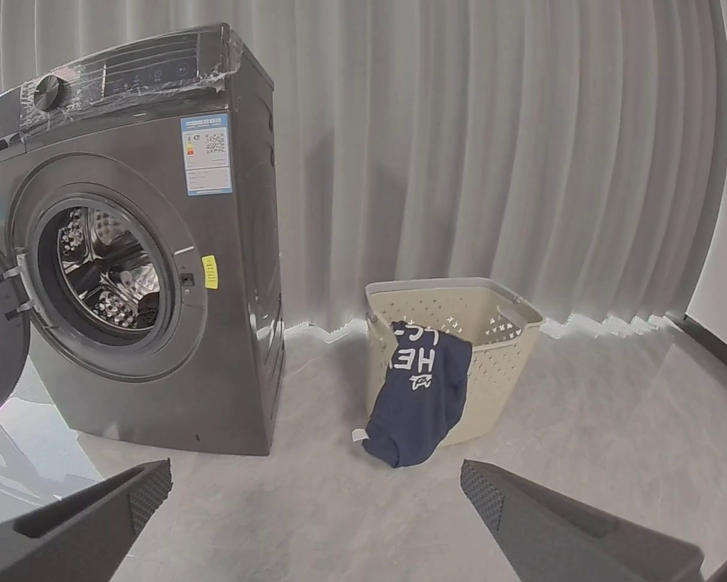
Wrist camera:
Please compute the straight-line distance between the spot at (307, 334) and the spot at (239, 298). Use m. Round it. Just the number.
0.72

Tell me how far into the scene the spot at (101, 439) sits, measured from the camera. Use m. Round it. Just the number.
0.59

Say which is more distant from the camera: the spot at (383, 99) or the spot at (307, 334).
spot at (307, 334)

Report the depth value at the spot at (366, 174). Use m. Round it. Just the number.
1.02

Compute the depth of the spot at (239, 298) in camera coordinates. Use m. Round it. Just the number.
0.47

Tell which is farther away: the spot at (463, 125) or the spot at (36, 257).
spot at (463, 125)

I'm wondering how far the spot at (101, 439) is from the spot at (36, 257). Use m. Round it. Just the number.
0.52

